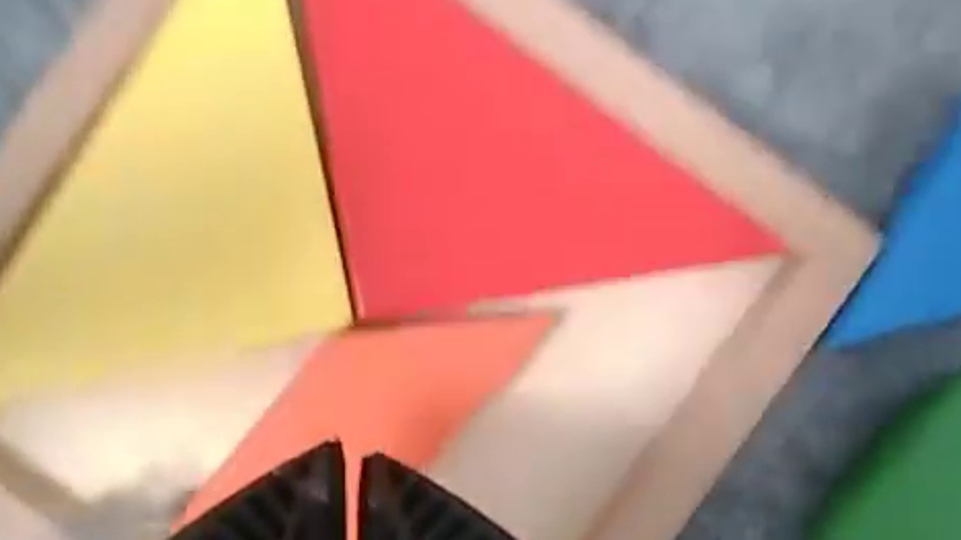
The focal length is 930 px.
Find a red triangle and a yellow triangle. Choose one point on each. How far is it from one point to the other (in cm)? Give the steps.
Red triangle: at (485, 183), depth ≈ 14.5 cm
Yellow triangle: at (183, 239), depth ≈ 14.5 cm
Gap across the image ≈ 4.8 cm
Depth gap = 14.5 - 14.5 = 0.0 cm
Straight-line distance = √(gap across the image² + depth gap²) = √(4.8² + 0.0²) = 4.8 cm
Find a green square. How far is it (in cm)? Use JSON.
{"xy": [941, 516], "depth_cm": 14.6}
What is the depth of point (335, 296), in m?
0.14
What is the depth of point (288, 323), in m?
0.14
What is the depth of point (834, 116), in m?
0.15
